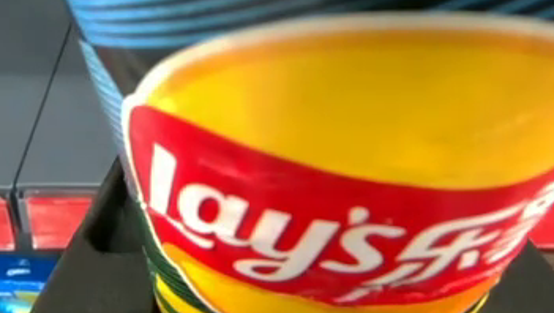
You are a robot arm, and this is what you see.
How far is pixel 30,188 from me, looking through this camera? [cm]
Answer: about 38.1 centimetres
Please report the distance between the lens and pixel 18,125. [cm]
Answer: about 41.7 centimetres
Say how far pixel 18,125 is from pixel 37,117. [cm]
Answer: about 1.6 centimetres
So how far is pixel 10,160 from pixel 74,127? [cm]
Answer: about 5.5 centimetres
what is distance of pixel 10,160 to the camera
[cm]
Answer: about 39.5 centimetres
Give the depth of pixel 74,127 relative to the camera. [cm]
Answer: about 41.9 centimetres
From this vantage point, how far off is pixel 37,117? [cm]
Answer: about 42.2 centimetres
